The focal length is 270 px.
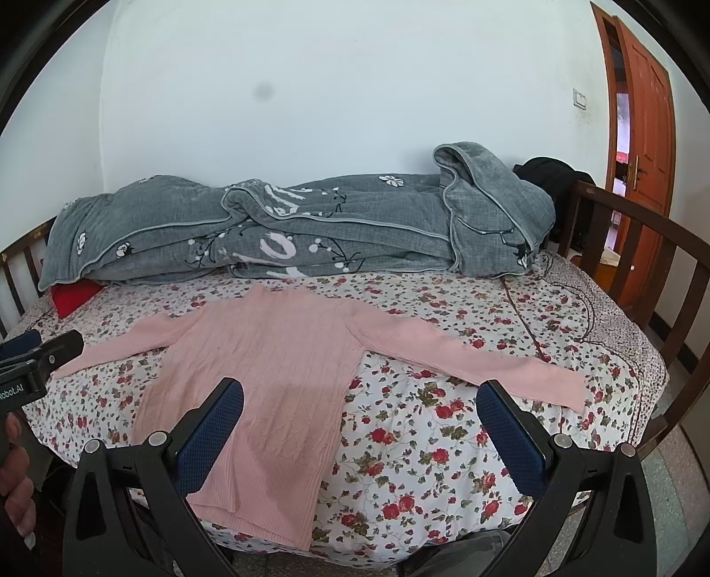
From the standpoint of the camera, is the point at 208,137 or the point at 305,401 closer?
the point at 305,401

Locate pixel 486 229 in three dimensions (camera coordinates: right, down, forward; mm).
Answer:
(321, -186, 629)

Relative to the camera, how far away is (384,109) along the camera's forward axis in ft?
2.594

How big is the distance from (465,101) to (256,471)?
1198mm

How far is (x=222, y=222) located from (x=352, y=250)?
0.381 metres

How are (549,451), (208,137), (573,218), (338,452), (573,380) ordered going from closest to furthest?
1. (549,451)
2. (338,452)
3. (573,380)
4. (573,218)
5. (208,137)

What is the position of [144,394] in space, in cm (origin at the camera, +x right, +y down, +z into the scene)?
(-36.7, 15.6, 33.9)

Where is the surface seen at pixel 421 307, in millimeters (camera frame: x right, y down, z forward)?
(128, 11, 566)

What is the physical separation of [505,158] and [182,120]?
50.99 inches

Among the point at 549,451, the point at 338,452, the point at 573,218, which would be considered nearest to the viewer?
the point at 549,451

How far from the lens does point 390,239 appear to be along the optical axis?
0.671 meters

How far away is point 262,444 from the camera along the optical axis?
297mm

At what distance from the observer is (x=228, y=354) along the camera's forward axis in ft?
1.417

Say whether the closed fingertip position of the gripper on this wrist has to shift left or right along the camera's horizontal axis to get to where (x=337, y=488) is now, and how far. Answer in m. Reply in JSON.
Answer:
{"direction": "left", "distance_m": 0.028}

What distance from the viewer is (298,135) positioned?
2.704 ft

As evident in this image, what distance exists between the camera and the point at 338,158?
87.8 centimetres

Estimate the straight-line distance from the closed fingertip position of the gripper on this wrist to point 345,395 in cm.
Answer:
24.7

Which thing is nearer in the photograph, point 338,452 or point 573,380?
point 338,452

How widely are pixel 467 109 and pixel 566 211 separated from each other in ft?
1.710

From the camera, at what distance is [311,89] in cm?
73.6

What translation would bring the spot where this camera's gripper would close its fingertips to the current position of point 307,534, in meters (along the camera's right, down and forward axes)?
(-0.056, 0.202, 0.073)

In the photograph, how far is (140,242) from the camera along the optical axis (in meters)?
0.593

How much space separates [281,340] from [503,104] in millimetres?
1140

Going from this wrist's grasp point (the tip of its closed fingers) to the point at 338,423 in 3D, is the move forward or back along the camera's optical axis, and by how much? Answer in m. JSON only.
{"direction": "forward", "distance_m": 0.193}

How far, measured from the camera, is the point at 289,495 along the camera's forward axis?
0.245m

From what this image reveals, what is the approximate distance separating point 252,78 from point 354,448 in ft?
3.704

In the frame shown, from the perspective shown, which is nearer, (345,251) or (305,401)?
(305,401)
